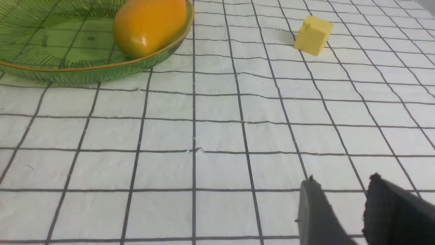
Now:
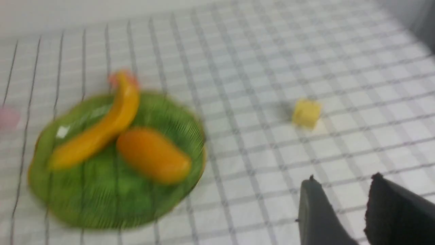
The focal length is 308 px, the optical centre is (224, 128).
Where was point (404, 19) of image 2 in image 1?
hidden
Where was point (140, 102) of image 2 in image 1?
out of view
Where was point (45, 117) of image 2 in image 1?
out of view
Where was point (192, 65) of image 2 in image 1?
out of view
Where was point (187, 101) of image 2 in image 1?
hidden
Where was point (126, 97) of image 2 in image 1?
out of view
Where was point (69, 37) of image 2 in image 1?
out of view
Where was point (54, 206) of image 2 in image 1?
out of view
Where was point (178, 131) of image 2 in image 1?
hidden
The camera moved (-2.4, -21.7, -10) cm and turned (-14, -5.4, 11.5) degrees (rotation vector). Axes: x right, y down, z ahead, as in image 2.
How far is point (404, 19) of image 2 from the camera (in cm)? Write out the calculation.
Match in image 1: hidden, so can't triangulate
Depth ~ 78.9 cm
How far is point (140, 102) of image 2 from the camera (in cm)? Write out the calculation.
Match in image 1: out of view, so can't triangulate
Depth ~ 49.4 cm
